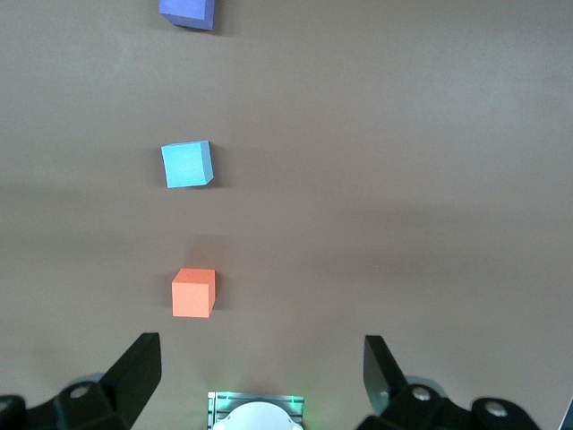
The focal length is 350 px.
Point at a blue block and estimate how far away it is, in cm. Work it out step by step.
Pixel: (188, 165)
Edges: (164, 167), (211, 161)
Size in the image = √((211 − 164)² + (167 − 161)²) = 47 px
True size ≈ 6.9 cm
Depth = focal length × true size / size in the image = 350 × 6.9 / 47 = 51.4 cm
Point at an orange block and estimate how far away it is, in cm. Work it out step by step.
Pixel: (193, 284)
Edges: (193, 269), (193, 316)
Size in the image = 316 − 269 = 47 px
True size ≈ 8.0 cm
Depth = focal length × true size / size in the image = 350 × 8.0 / 47 = 59.6 cm
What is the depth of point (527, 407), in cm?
72.7
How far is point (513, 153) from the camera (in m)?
0.580
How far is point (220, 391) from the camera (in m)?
0.690
